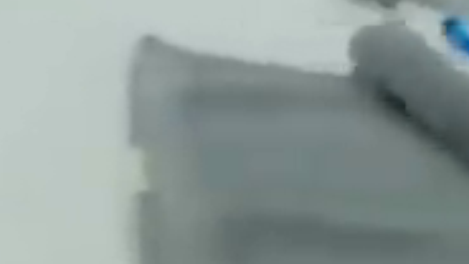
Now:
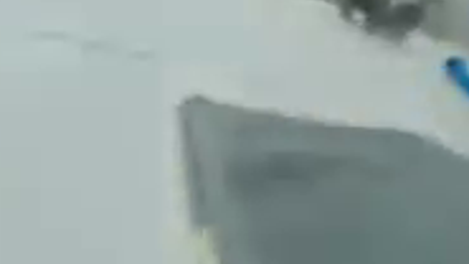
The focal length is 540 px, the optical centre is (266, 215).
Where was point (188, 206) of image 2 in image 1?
[144, 139]
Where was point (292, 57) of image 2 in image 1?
[276, 17]
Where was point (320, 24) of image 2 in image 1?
out of view
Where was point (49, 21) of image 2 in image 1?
out of view
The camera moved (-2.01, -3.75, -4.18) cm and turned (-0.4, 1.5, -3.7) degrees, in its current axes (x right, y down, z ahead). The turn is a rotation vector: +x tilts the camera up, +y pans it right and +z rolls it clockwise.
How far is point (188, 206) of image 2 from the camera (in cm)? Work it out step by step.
Same point in image 1: (144, 139)
Lens distortion: small
Corrected for the turn = (144, 139) rotated by (0.4, -1.5, 3.7) degrees = (134, 126)
Parallax in y = 126 - 206 = -80 px
Pixels from centre = 126 - 215 = -89 px
Depth = (focal length × move down - pixels from centre × move ahead) / parallax = (540 × (-3.75) - (-89) × (-4.18)) / (-80) = (-2025 - 372.02) / (-80) = -2397.02 / (-80) = 30.0 cm
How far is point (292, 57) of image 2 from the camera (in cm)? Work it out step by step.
Same point in image 1: (276, 17)
Lens distortion: too large to triangulate
Estimated depth ≈ 60.6 cm
